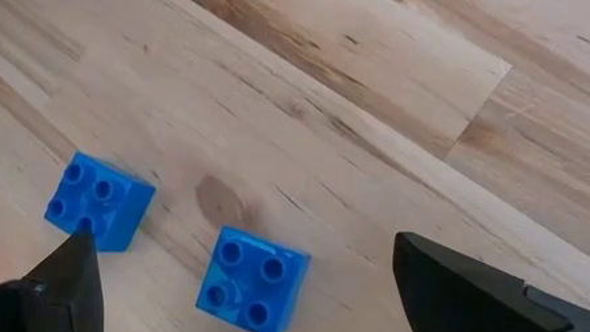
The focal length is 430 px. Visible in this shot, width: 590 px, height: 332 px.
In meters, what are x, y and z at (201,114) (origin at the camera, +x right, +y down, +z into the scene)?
(-0.042, -0.023, 0.189)

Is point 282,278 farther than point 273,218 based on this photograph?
No

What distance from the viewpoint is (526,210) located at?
0.16 metres

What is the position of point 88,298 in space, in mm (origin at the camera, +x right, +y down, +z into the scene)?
(-40, 25, 78)

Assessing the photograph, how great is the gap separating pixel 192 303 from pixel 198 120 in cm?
7.9

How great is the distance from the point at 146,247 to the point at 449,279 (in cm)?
13.5

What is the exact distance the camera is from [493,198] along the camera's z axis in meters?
0.16

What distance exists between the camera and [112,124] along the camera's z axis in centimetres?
19.6

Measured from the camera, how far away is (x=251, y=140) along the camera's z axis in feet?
0.60

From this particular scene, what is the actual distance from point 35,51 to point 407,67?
18.4cm

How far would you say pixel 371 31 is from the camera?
181 mm

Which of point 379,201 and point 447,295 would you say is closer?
point 447,295

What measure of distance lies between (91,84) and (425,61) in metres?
0.15

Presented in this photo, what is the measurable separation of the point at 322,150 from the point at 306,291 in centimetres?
5.6

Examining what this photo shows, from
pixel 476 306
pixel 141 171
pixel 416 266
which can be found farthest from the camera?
pixel 141 171

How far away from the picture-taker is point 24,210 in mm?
197

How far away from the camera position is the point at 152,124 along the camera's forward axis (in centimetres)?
19.2

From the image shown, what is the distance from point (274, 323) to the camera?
0.477ft

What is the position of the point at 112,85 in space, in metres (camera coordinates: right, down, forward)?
(-0.088, -0.039, 0.200)

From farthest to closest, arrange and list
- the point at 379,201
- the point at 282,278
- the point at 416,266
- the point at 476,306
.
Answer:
1. the point at 379,201
2. the point at 282,278
3. the point at 416,266
4. the point at 476,306

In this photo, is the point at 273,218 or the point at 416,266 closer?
the point at 416,266

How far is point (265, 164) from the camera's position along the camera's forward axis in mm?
179

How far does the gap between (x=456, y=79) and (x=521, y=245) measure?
65mm
